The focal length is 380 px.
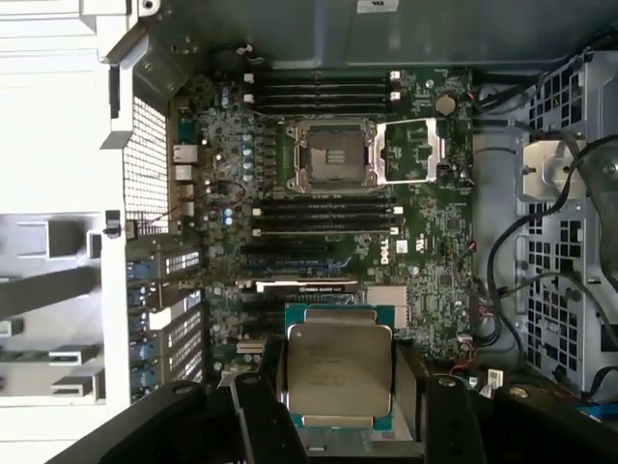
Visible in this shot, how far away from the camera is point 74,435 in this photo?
445mm

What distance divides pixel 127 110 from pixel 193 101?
143 mm

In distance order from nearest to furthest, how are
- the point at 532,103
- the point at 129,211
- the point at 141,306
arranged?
1. the point at 129,211
2. the point at 141,306
3. the point at 532,103

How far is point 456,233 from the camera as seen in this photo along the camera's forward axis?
406mm

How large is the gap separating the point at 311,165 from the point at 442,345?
237 mm

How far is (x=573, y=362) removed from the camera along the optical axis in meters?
0.34

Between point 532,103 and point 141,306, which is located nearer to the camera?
point 141,306

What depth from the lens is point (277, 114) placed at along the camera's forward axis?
15.65 inches

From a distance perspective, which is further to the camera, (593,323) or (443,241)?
(443,241)

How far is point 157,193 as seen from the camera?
0.34 meters

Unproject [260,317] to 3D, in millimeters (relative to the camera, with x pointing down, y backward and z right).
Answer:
(86, -407, -53)

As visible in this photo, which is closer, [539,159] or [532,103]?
[539,159]

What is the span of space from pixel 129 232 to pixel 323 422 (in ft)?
0.61

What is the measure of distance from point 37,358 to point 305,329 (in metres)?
0.41

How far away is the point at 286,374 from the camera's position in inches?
6.17

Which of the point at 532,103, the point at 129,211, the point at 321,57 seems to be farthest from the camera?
the point at 532,103

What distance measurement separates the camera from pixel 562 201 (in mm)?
320

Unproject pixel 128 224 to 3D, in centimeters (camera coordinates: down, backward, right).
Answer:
(-0.8, -26.5, -12.6)

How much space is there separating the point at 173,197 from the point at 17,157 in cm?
21.4

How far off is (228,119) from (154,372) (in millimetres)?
255

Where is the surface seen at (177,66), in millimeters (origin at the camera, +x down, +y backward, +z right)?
(-147, -326, -114)

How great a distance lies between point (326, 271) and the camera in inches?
15.93

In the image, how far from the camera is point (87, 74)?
42.3cm
